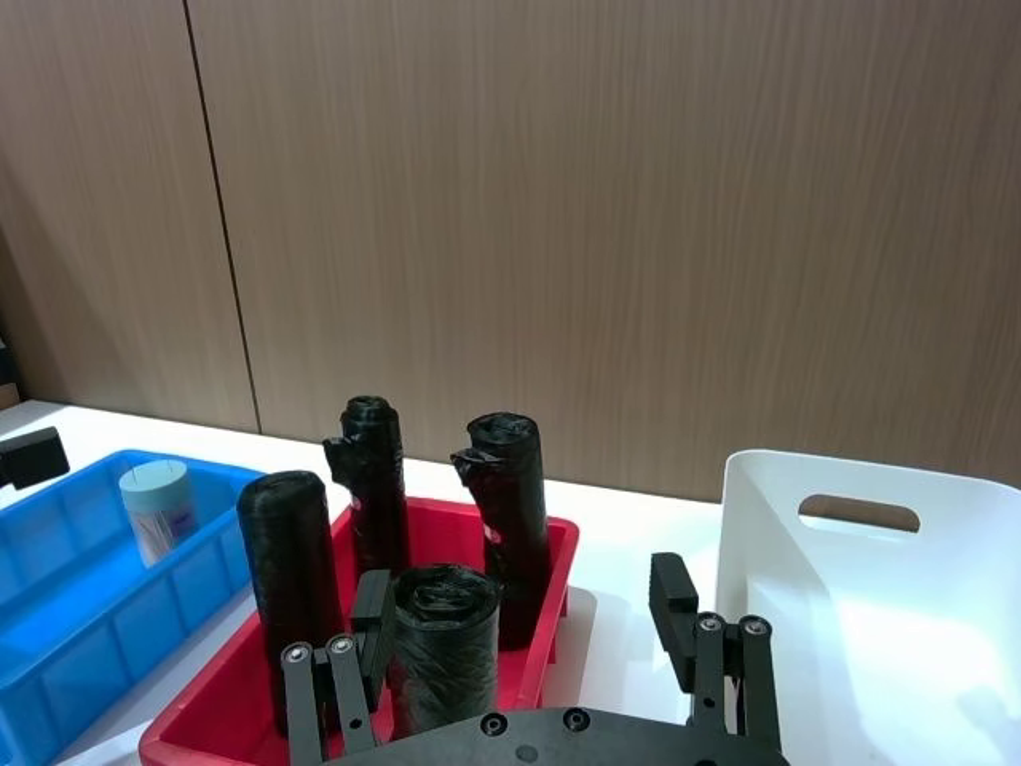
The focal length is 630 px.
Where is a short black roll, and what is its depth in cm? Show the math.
Location: (281, 509)
Edges: (256, 606), (337, 595)
Size in pixels = sqrt((337 - 256)**2 + (606 - 595)**2) = 82 px
Actual size ~ 4.2 cm
Distance from the camera = focal length * actual size / size in pixels = 630 * 4.2 / 82 = 32.3 cm
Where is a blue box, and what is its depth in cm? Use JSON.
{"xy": [90, 618], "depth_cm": 36.8}
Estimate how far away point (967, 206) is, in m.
0.465
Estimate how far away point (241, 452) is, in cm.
72.0
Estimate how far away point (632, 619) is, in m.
0.466
